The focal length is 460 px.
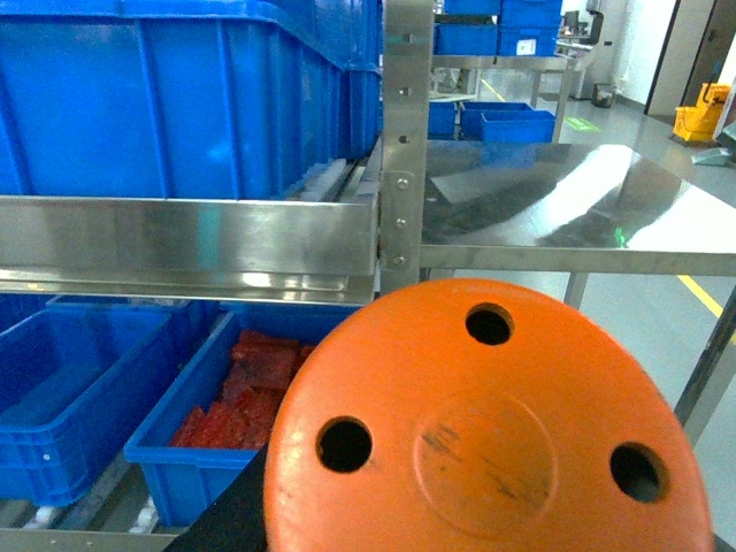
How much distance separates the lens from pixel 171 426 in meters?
0.78

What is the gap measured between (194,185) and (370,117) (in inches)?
23.43

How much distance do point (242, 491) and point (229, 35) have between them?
0.38 meters

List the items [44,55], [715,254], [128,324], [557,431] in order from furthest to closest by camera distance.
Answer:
1. [128,324]
2. [715,254]
3. [44,55]
4. [557,431]

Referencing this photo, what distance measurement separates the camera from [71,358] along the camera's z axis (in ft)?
3.62

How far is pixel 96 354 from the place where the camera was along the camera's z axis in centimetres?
109.8

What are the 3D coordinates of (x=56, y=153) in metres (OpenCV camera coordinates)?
(-0.284, -0.118, 0.407)

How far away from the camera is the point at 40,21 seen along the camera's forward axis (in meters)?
0.36

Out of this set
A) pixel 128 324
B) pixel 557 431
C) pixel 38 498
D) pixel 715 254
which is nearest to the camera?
pixel 557 431

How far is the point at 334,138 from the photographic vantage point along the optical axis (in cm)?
78.3

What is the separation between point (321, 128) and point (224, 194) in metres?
0.28

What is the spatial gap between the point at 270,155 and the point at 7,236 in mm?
257

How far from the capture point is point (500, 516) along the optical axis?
0.07 meters

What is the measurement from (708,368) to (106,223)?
2.939 feet

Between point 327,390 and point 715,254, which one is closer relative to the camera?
point 327,390

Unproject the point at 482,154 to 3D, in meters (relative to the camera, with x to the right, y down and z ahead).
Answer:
(0.245, -0.309, 1.083)

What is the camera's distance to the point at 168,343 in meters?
1.07

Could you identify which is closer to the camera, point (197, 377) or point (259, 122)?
point (259, 122)

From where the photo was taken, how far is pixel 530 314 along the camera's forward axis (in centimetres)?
8.3

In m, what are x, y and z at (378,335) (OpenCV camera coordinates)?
(0.000, 0.009, 0.082)

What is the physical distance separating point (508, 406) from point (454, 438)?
0.01 m

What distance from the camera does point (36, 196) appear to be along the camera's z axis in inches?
16.69

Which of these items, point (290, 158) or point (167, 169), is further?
point (290, 158)
